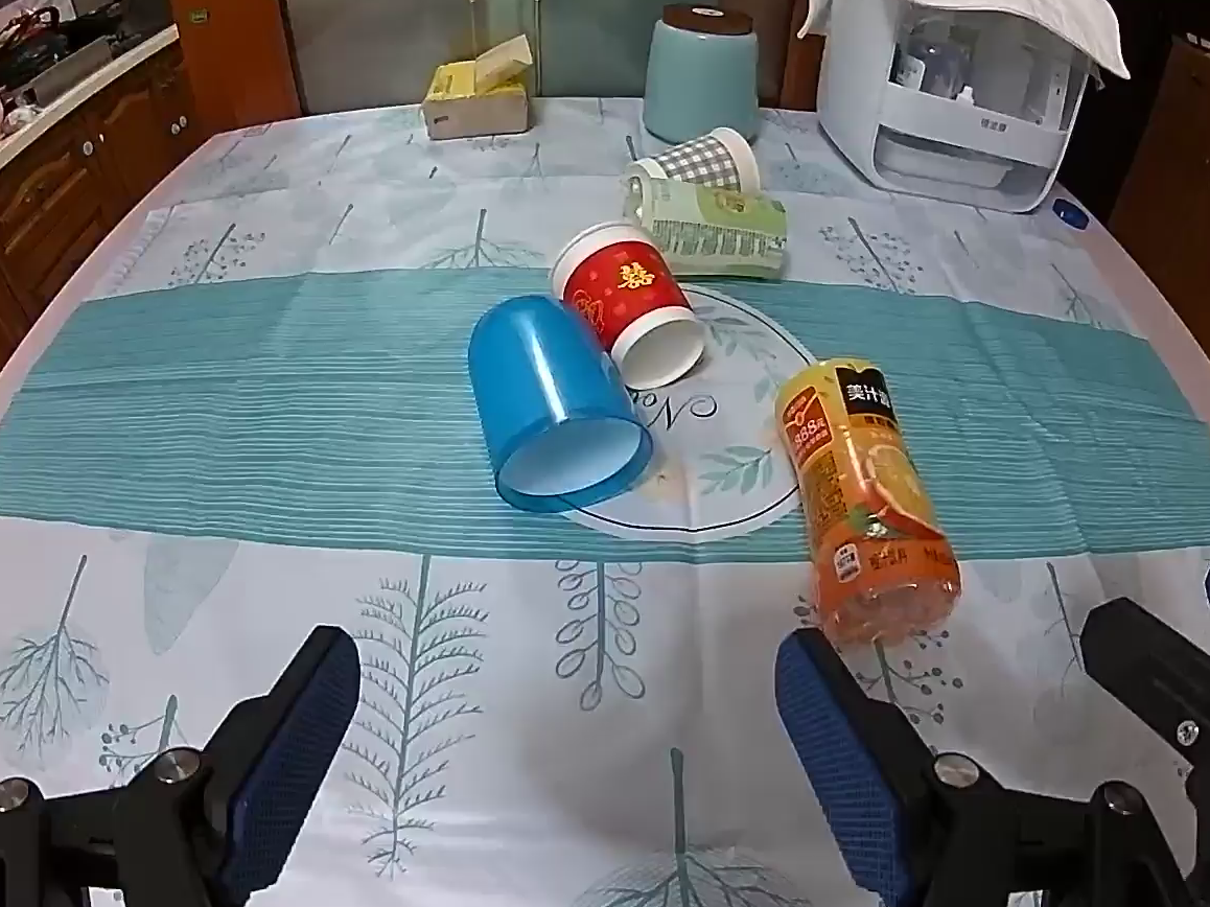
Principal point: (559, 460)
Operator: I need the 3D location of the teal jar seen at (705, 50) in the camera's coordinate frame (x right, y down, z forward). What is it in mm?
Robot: (131, -376, 477)
